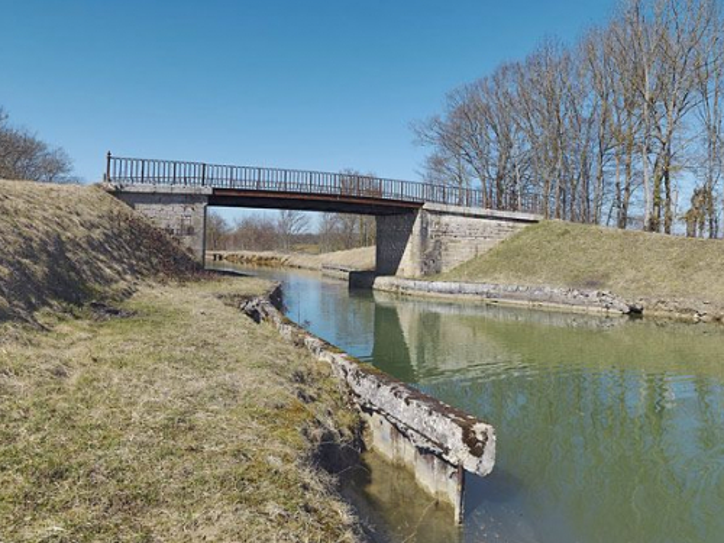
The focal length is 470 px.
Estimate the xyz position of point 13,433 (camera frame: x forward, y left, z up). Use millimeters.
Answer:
(3561, 2602, -1210)

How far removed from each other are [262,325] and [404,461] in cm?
592

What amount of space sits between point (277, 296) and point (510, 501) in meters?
11.5

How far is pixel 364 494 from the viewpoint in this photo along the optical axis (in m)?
4.97

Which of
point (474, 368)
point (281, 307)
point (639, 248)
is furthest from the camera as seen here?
point (639, 248)

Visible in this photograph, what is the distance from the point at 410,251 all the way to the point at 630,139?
15459 mm

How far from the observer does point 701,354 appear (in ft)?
40.8

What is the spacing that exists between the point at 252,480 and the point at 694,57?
33.6 m

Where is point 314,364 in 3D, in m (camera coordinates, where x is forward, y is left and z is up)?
(7.43, 0.74, -1.46)

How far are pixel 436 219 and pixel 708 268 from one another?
45.0 ft

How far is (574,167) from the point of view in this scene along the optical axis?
37656 millimetres

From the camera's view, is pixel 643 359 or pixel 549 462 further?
pixel 643 359

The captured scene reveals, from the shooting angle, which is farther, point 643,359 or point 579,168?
point 579,168

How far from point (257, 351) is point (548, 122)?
35015mm

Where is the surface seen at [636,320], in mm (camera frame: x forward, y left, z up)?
(18217, -10675, -1912)

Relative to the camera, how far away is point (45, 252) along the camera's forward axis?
9.37 meters

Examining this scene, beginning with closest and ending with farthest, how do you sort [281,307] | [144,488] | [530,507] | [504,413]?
[144,488]
[530,507]
[504,413]
[281,307]

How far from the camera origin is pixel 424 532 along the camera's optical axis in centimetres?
446

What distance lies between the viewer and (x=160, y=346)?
6.34 m

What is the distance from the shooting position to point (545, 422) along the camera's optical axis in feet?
24.1

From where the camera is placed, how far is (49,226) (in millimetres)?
10709

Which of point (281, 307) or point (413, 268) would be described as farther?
point (413, 268)

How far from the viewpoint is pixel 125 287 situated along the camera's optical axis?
10.8 m
